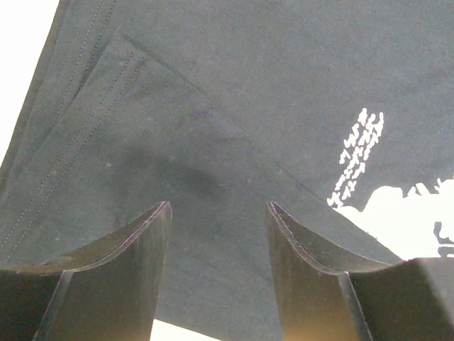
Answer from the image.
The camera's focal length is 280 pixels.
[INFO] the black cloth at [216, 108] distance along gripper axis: 81 millimeters
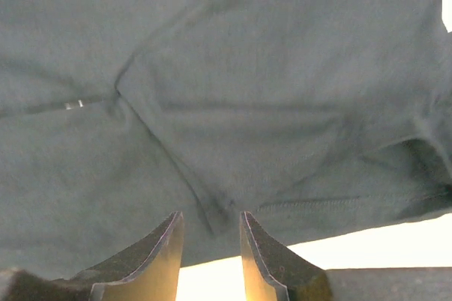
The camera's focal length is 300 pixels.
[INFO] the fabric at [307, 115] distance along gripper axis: 89 millimeters
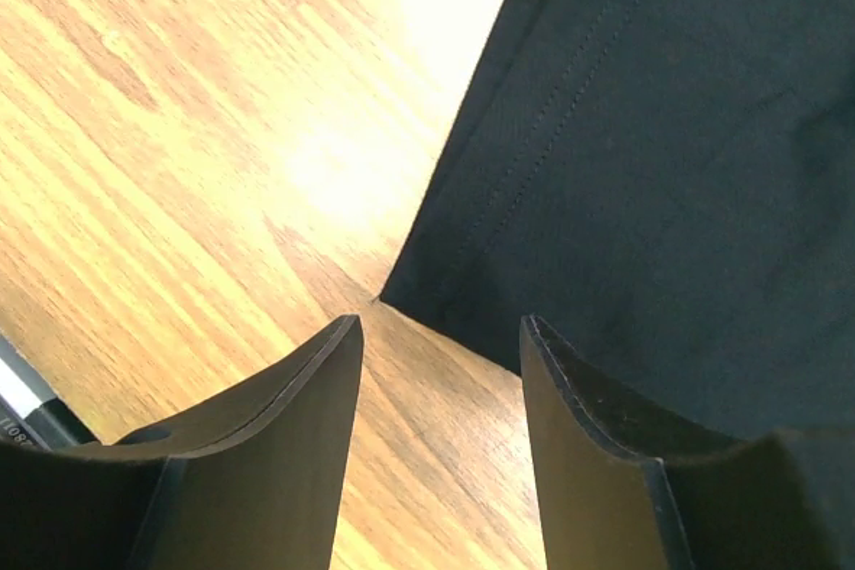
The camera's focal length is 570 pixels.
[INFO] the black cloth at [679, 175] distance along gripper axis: 44 millimeters
